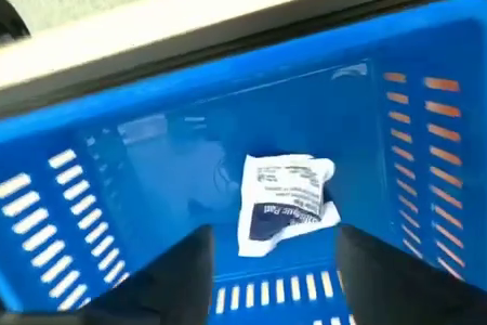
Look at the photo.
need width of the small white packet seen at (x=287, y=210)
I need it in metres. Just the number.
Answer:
0.04
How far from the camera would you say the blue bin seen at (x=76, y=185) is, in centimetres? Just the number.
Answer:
14
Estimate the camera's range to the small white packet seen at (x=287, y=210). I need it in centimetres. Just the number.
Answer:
15
